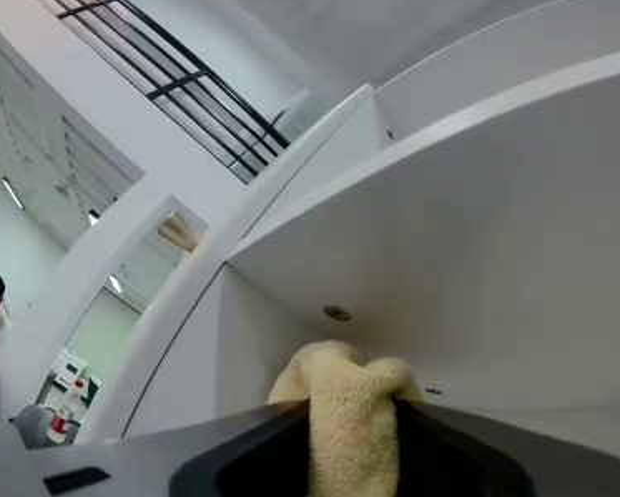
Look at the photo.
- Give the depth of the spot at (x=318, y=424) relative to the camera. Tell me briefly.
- Somewhere near 7.3 cm.
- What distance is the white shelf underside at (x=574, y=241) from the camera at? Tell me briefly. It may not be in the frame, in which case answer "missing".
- Somewhere near 4.2 cm.
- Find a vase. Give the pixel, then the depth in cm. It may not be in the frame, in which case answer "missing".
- missing
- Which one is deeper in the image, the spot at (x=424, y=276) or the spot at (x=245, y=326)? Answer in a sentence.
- The spot at (x=245, y=326) is more distant.
